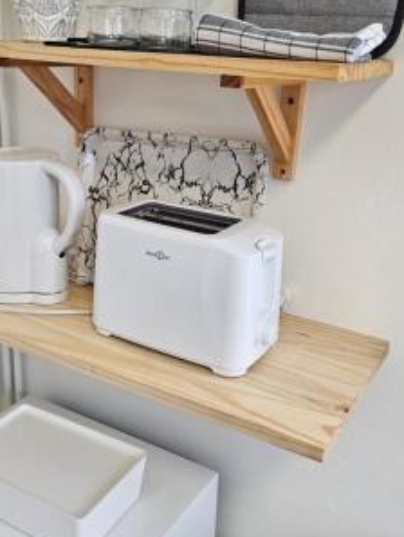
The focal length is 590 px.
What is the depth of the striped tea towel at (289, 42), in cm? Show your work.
Edges: (194, 33), (382, 43)
True size ≈ 24.2 cm
Size in pixels = sqrt((382 - 194)^2 + (43 - 33)^2) = 188 px
Depth = focal length * true size / size in pixels = 590 * 24.2 / 188 = 75.9 cm
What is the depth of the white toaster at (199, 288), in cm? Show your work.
Edges: (92, 288), (281, 288)
True size ≈ 28.2 cm
Size in pixels = 281 - 92 = 189 px
Depth = focal length * true size / size in pixels = 590 * 28.2 / 189 = 88.0 cm
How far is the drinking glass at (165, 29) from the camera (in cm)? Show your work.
Edges: (138, 29), (191, 29)
True size ≈ 7.8 cm
Size in pixels = 191 - 138 = 53 px
Depth = focal length * true size / size in pixels = 590 * 7.8 / 53 = 86.8 cm
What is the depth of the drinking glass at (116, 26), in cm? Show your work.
Edges: (87, 26), (139, 26)
True size ≈ 8.0 cm
Size in pixels = 139 - 87 = 52 px
Depth = focal length * true size / size in pixels = 590 * 8.0 / 52 = 90.8 cm
